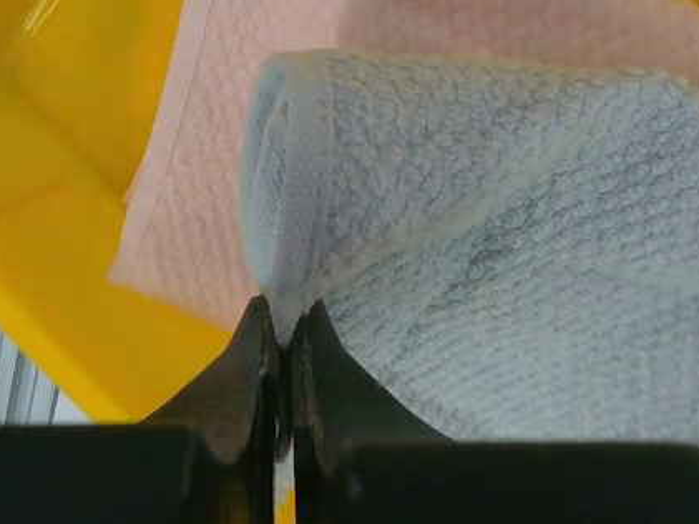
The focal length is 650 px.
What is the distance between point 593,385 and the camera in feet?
0.55

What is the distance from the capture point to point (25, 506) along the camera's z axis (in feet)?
0.10

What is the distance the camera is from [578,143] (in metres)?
0.14

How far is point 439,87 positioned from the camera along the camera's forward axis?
0.13 meters

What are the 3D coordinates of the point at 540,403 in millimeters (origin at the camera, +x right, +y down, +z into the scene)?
(48, 36, 171)

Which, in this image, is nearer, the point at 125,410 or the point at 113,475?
the point at 113,475

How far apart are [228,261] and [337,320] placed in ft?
0.18

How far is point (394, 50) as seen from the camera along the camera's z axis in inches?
6.57

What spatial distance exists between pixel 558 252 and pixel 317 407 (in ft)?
0.29

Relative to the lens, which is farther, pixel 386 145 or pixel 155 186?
pixel 155 186

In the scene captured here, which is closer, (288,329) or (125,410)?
(288,329)

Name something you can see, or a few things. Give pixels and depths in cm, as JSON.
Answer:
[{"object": "grey towel", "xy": [552, 226], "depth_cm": 15.1}]

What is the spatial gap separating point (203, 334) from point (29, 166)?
0.247 ft

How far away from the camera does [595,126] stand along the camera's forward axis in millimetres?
142

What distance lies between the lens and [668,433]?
17.3 cm

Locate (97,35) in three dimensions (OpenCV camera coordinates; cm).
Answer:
(-7.9, -7.1, 19.4)

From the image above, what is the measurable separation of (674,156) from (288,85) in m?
0.09

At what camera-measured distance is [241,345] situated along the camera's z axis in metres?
0.11
